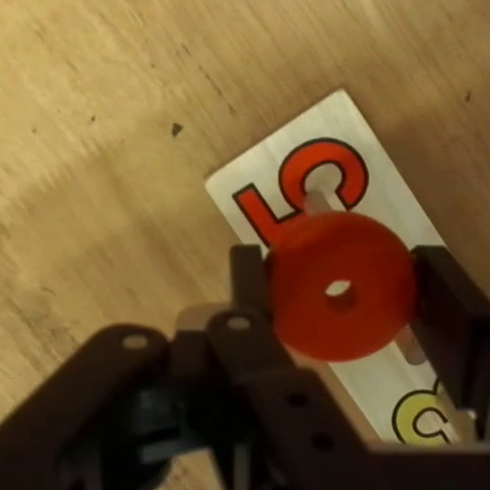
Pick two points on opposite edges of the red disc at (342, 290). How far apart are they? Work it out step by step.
Real span ≈ 3.5 cm
Edge pixels: (333, 212), (351, 358)
Span in pixels = √((351 − 333)² + (358 − 212)²) = 147 px
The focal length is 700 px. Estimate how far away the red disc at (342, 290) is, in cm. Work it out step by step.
Distance = focal length × real span / span in pixels = 700 × 3.5 / 147 = 16.7 cm
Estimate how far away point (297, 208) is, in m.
0.231
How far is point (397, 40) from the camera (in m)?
0.221
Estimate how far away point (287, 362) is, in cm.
11.4
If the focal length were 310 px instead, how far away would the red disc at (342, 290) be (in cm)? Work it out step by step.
Distance = focal length × real span / span in pixels = 310 × 3.5 / 147 = 7.4 cm
